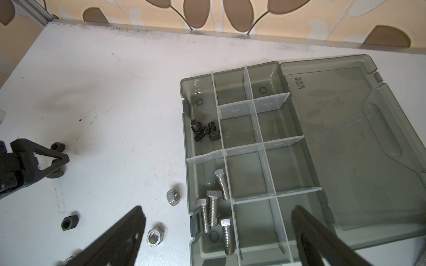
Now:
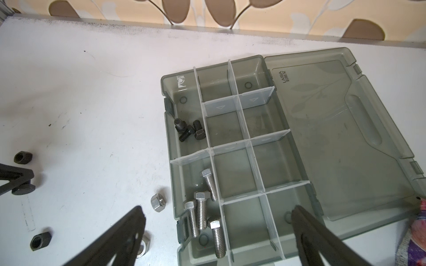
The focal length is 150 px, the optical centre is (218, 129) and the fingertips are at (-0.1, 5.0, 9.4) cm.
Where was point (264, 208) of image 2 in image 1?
[274, 211]
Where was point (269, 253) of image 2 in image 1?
[277, 255]
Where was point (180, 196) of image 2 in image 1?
[194, 192]
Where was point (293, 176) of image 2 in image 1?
[305, 182]
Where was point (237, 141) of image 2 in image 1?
[250, 145]
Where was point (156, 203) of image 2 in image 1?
[171, 198]
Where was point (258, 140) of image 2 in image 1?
[271, 144]
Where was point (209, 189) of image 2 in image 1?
[221, 189]
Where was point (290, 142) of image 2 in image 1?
[303, 148]
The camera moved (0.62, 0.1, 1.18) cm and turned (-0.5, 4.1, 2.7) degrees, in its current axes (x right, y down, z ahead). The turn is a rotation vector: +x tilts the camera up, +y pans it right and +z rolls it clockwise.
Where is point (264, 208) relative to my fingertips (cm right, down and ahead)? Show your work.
Match in image 1: (274, 211)
Lens distortion: small
With the camera's turn undone = (274, 211) rotated by (0.5, -4.1, -2.7) degrees = (265, 205)
Shift in y = 205 - 208 = -3 px, too small to triangulate
Estimated depth ≈ 22.8 cm
Right of the camera ≈ 7.1 cm
Down from the camera ≈ 11.2 cm
From the fingertips = (right, down, depth) - fingertips = (7.1, 11.2, 22.8) - (-0.1, 5.0, 9.4) = (7.2, 6.2, 13.4) cm
If I closed now, would that point be between the fingertips? no
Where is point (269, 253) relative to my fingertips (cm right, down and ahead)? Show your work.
Match in image 1: (277, 255)
Lens distortion: small
With the camera's turn undone = (277, 255) rotated by (0.5, -4.1, -2.7) degrees = (270, 247)
Shift in y = 247 - 253 = -6 px, too small to triangulate
Estimated depth ≈ 20.4 cm
Right of the camera ≈ 7.0 cm
Down from the camera ≈ 15.9 cm
From the fingertips = (right, down, depth) - fingertips = (7.0, 15.9, 20.4) - (-0.1, 5.0, 9.4) = (7.1, 10.9, 11.0) cm
If I closed now, would that point be between the fingertips? no
